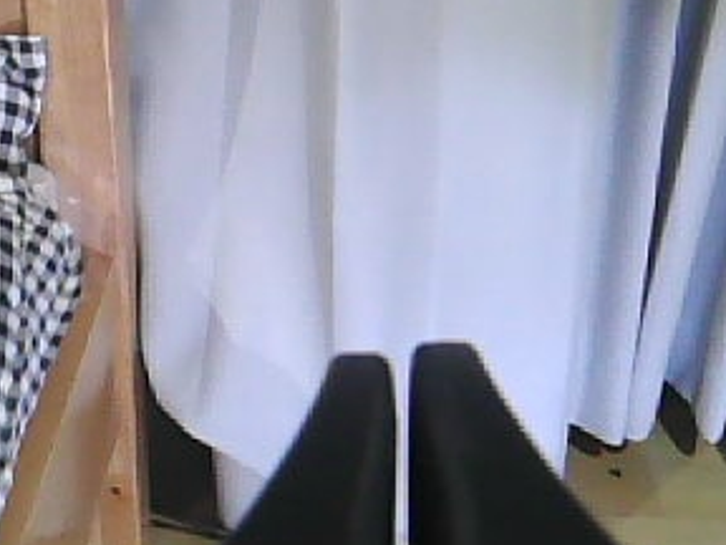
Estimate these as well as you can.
does pixel (618, 137) sit further than 0.5 meters away from the lens
Yes

How far does pixel (296, 389) lie from the point of view of this shot in metres? Use a full sentence.
Pixel (296, 389) lies at roughly 1.184 meters from the camera.

Is it the case that pixel (485, 160) lies farther from the camera than pixel (656, 533)?
No

